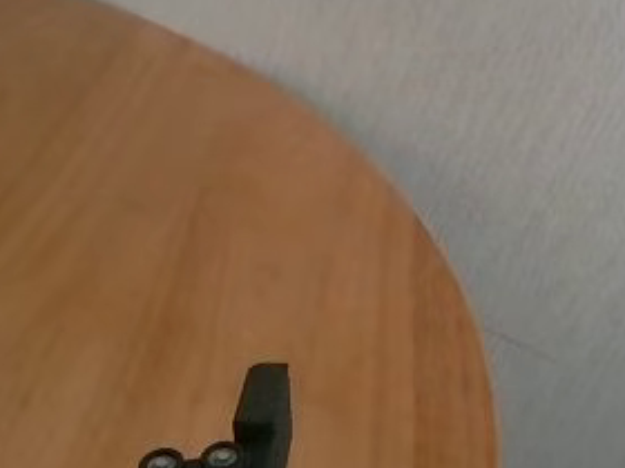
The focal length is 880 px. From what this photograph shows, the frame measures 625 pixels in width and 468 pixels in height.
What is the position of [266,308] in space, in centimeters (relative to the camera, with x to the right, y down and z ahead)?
(-1.9, 3.2, 39.4)

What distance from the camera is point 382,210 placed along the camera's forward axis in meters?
0.485

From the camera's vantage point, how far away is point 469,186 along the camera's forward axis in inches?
22.62

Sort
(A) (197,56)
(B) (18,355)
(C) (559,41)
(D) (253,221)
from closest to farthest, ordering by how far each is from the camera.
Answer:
(B) (18,355) → (D) (253,221) → (C) (559,41) → (A) (197,56)

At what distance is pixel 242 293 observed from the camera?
1.306 ft

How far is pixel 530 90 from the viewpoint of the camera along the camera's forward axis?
1.738ft

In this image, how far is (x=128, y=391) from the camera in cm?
33.7

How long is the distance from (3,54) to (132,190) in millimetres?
139

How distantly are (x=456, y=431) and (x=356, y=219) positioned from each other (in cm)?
14.5

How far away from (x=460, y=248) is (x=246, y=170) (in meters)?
0.184

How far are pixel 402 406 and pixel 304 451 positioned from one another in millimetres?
52

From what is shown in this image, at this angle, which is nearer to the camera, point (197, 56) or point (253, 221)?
point (253, 221)

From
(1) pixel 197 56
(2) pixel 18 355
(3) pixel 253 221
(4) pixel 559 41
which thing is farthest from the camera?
(1) pixel 197 56

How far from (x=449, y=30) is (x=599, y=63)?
0.093 meters

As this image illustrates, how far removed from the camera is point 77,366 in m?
0.340

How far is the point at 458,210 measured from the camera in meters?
0.586

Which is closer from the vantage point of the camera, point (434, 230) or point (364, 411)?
point (364, 411)

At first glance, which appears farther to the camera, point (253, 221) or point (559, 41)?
point (559, 41)

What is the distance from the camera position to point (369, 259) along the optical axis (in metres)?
0.444

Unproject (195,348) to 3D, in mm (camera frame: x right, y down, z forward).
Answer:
(-46, 45, 364)

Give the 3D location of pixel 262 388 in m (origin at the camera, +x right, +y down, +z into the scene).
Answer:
(-0.008, 0.027, 0.160)

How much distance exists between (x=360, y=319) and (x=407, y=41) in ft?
0.707

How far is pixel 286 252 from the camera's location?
0.432 m
